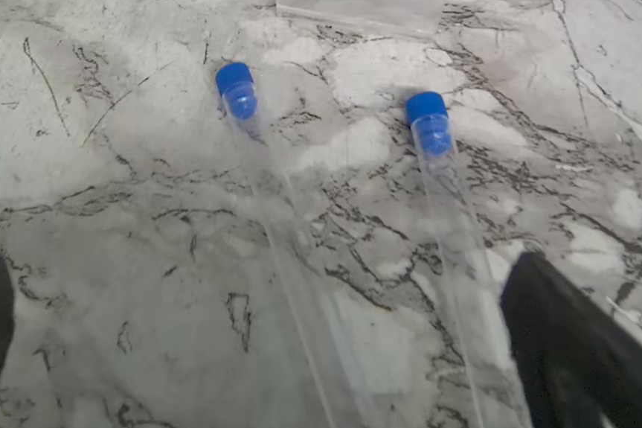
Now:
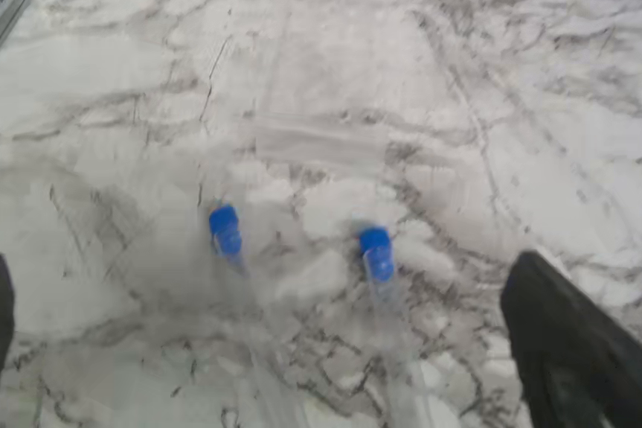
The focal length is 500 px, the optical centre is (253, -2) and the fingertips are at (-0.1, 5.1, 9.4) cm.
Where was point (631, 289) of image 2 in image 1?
out of view
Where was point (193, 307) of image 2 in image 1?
[194, 176]
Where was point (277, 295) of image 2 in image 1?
[300, 166]
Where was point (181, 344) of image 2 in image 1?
[179, 217]
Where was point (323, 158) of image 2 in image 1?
[358, 17]
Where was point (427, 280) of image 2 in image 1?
[491, 158]
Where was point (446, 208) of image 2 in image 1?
[515, 77]
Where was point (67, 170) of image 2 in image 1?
[45, 21]
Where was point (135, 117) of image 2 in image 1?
out of view
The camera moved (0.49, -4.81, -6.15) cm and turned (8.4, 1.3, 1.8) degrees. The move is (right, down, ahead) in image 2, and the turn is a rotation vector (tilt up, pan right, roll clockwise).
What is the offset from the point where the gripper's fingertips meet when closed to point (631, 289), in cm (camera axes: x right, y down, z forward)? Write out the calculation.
Same point in image 1: out of view, so can't triangulate
Depth by eye ~ 24.2 cm
Right of the camera ~ 18.3 cm
Down from the camera ~ 13.2 cm
Offset = (right, down, depth) - fingertips = (18.3, 13.2, 24.2) - (-0.1, 5.1, 9.4) = (18.4, 8.1, 14.8) cm
Would closing now pinch that exact spot? no
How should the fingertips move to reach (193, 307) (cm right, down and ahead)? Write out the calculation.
Same point in image 1: (194, 176)
Lens distortion: small, but non-square pixels can throw off triangulation
Depth by eye ~ 24.7 cm
Right of the camera ~ -3.0 cm
Down from the camera ~ 14.3 cm
Offset = (right, down, depth) - fingertips = (-3.0, 14.3, 24.7) - (-0.1, 5.1, 9.4) = (-2.9, 9.2, 15.3) cm
Would closing now pinch that exact spot? no
